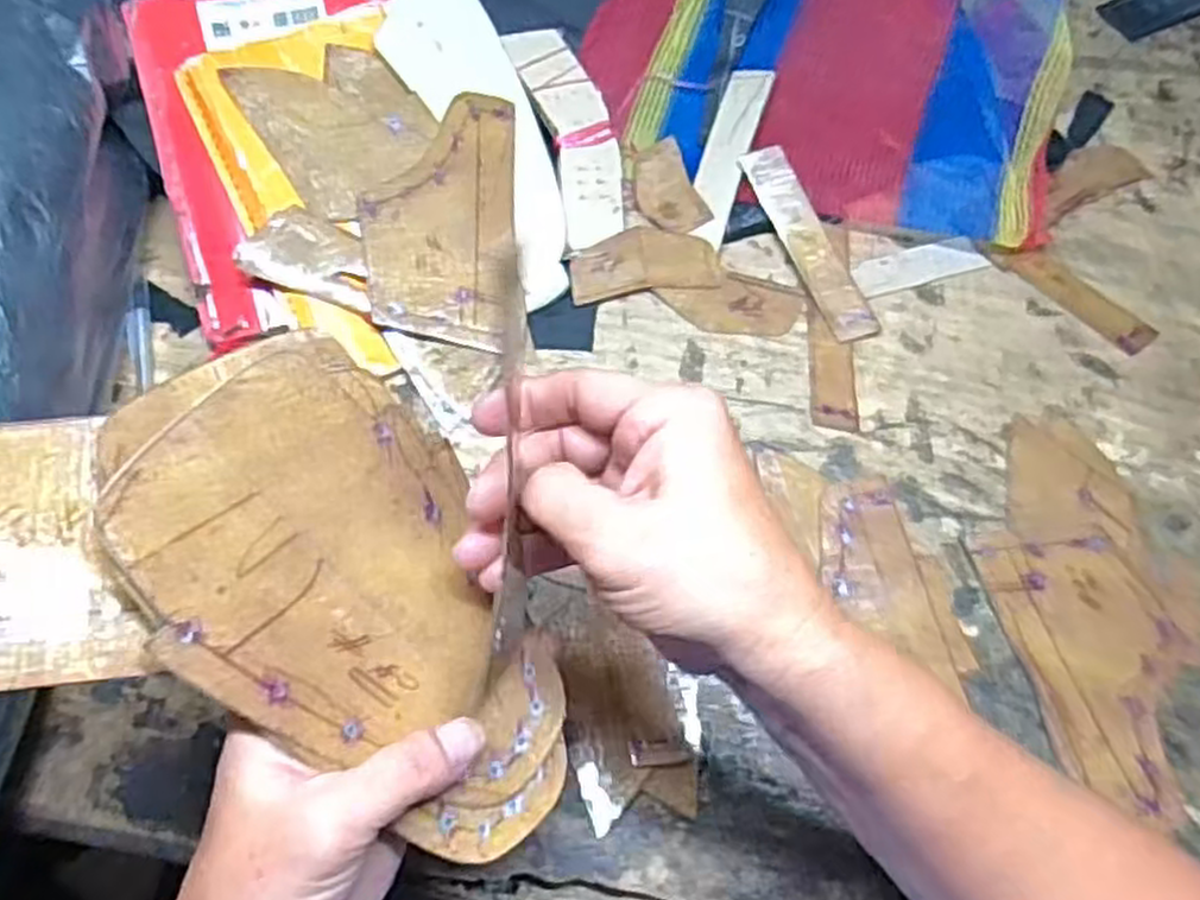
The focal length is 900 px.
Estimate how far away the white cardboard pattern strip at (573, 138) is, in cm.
52.0
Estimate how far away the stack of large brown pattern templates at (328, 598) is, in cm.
29.5
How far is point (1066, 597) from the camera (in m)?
0.419
